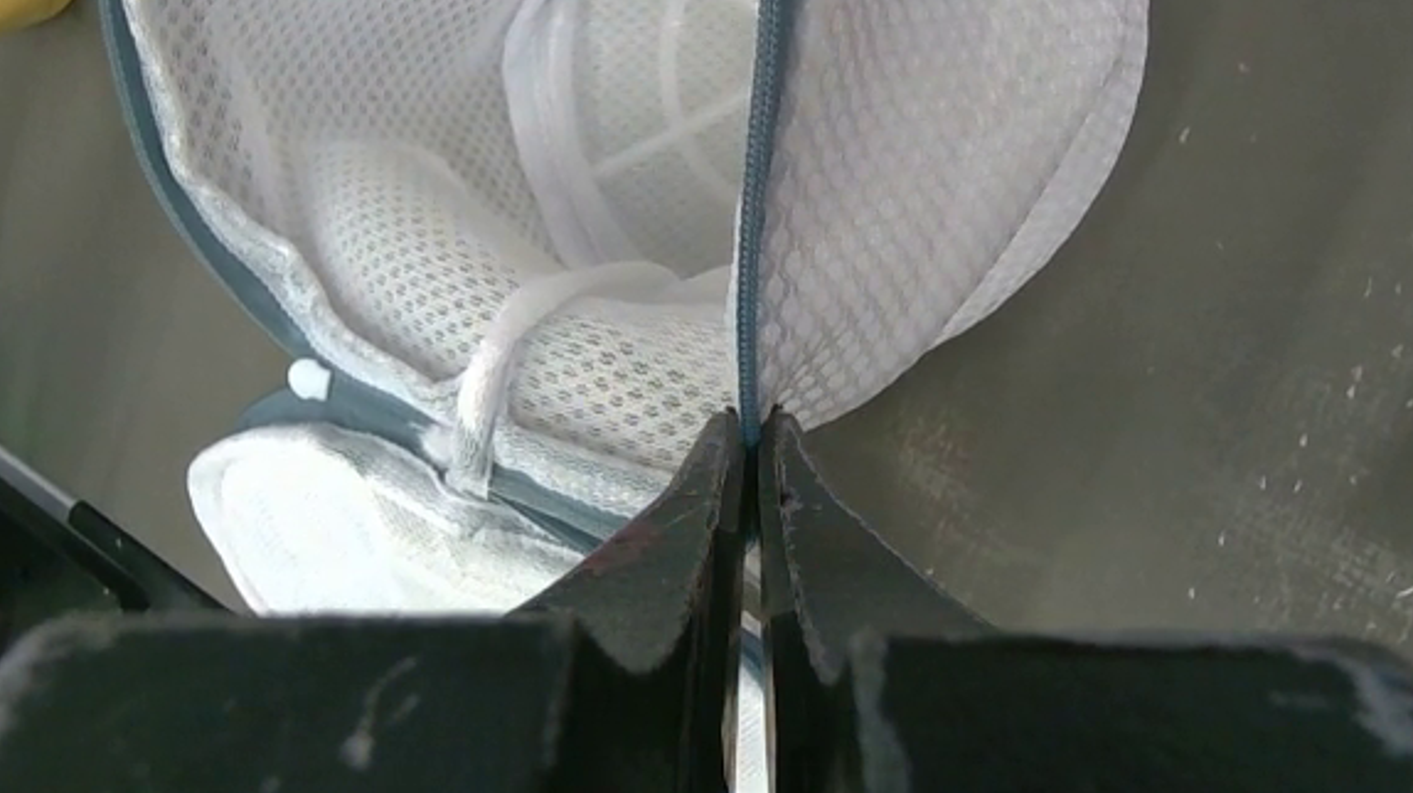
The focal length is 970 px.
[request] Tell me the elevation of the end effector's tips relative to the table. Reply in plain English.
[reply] I'd estimate 10.1 centimetres.
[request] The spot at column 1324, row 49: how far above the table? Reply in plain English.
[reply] It's 0.0 centimetres up.
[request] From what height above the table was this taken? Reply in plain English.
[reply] It's 23.9 centimetres up.
